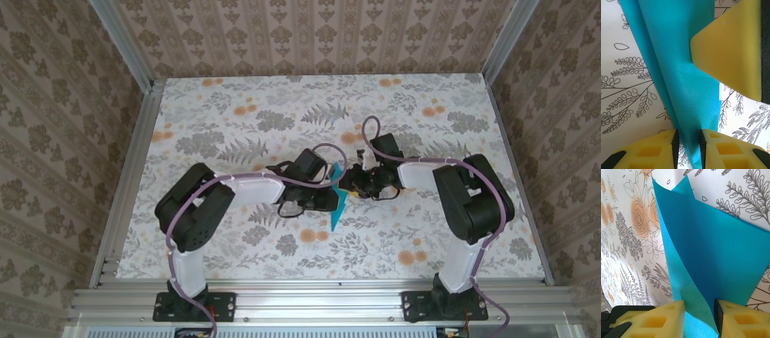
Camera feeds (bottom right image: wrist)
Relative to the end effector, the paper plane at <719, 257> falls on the right.
